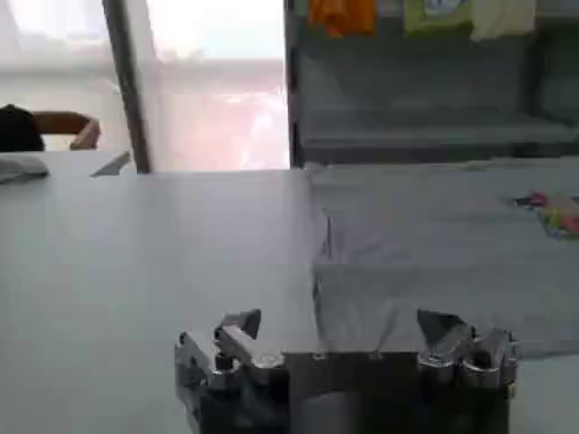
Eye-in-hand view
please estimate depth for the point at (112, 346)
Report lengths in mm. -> From the lens, the point at (112, 346) is about 287 mm away.
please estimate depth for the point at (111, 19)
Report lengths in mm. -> From the lens, the point at (111, 19) is about 1625 mm away.
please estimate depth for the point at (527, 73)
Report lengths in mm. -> From the lens, the point at (527, 73) is about 1438 mm away.
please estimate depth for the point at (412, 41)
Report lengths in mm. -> From the lens, the point at (412, 41) is about 1412 mm away.
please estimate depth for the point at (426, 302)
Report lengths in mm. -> From the lens, the point at (426, 302) is about 305 mm away.
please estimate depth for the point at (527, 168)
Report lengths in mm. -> From the lens, the point at (527, 168) is about 628 mm away.
